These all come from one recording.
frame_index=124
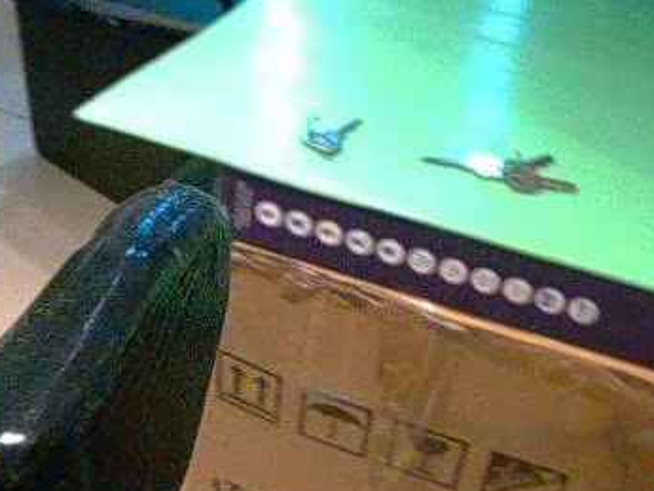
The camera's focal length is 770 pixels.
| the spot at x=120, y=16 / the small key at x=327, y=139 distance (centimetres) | 75.6 |
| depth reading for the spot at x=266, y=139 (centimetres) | 44.8 |
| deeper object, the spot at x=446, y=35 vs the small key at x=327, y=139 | spot at x=446, y=35 |
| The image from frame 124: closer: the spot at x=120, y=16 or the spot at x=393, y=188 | spot at x=393, y=188 |
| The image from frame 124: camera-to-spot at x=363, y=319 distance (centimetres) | 44.2 |
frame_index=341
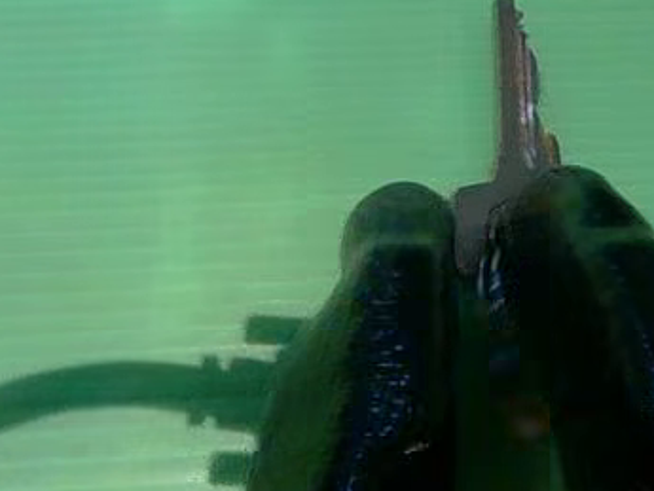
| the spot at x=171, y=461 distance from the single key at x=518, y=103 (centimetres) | 7.2 |
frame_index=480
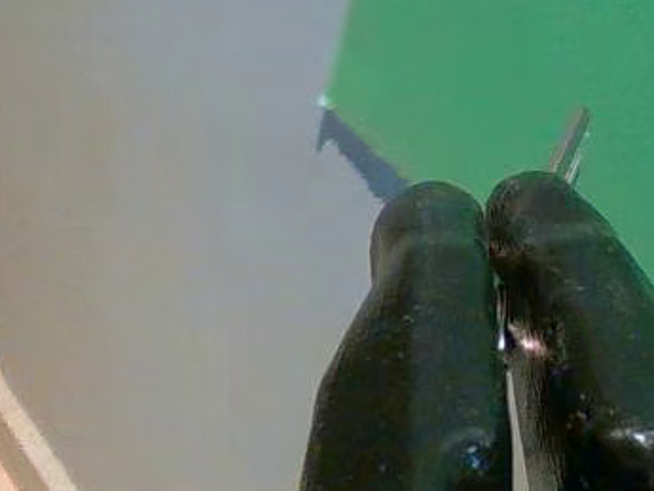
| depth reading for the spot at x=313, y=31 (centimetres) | 25.4 |
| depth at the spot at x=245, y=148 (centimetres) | 31.0 |
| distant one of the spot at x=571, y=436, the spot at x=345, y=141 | spot at x=345, y=141 |
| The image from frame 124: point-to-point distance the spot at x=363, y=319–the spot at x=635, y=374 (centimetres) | 15.0 |
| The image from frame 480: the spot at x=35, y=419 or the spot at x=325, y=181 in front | spot at x=325, y=181 |
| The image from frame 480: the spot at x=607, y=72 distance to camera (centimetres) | 17.3 |
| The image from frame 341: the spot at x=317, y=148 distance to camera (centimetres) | 12.1 |
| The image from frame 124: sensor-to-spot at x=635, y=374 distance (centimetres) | 39.1 |
